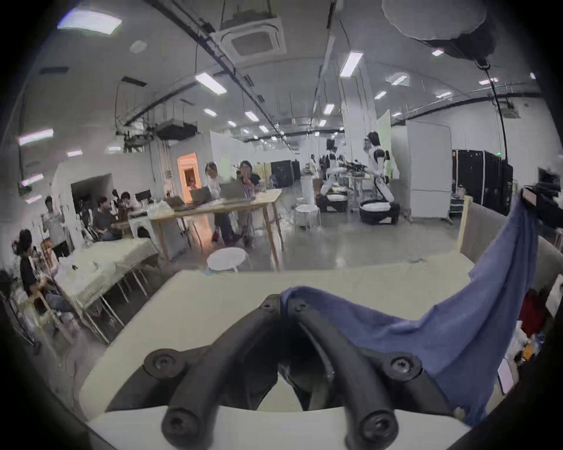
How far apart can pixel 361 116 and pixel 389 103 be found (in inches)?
143.82

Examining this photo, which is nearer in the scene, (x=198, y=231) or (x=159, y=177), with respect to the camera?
(x=198, y=231)

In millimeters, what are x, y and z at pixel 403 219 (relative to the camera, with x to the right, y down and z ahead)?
(2239, -108, 2576)

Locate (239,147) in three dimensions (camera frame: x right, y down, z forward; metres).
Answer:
(-2.284, -4.175, 8.145)

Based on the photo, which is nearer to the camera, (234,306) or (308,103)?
(234,306)

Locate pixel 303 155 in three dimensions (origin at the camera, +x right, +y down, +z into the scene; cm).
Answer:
(105.8, -343.4, 772.7)

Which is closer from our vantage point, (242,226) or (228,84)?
(242,226)

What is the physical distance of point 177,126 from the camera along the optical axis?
14.982ft

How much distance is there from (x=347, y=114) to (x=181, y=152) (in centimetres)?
676.4

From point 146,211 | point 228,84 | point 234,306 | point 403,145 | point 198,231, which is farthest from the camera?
point 228,84

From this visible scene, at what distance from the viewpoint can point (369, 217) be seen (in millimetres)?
2555

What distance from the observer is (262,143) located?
7903 mm

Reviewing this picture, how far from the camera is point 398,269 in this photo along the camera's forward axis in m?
0.761

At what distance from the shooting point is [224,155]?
6.897 meters

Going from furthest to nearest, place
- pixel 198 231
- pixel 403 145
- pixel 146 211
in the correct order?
pixel 198 231 → pixel 403 145 → pixel 146 211

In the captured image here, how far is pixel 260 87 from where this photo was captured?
18.545 ft

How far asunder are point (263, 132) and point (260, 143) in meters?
0.612

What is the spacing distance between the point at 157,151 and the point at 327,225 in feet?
23.694

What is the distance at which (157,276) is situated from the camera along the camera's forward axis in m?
1.778

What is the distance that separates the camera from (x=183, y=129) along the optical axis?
4.947m

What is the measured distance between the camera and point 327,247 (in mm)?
2136

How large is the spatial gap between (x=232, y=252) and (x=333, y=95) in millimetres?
7923

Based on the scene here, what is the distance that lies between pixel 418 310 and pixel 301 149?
8291mm
